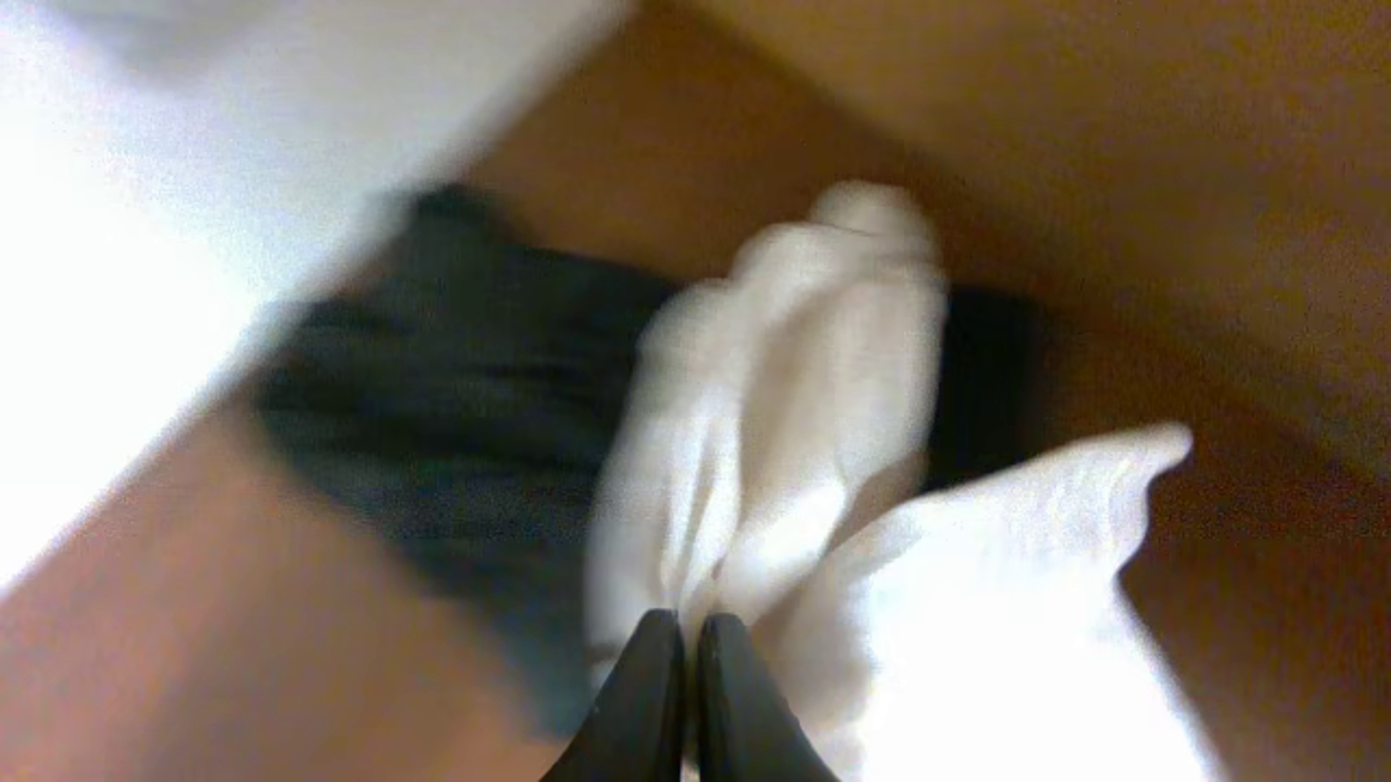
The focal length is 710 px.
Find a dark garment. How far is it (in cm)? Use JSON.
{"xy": [442, 394], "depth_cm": 33.8}
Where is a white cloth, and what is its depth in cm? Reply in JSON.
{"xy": [963, 659], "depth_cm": 22.4}
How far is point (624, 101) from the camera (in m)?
0.390
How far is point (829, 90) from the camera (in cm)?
34.2
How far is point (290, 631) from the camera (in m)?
0.342
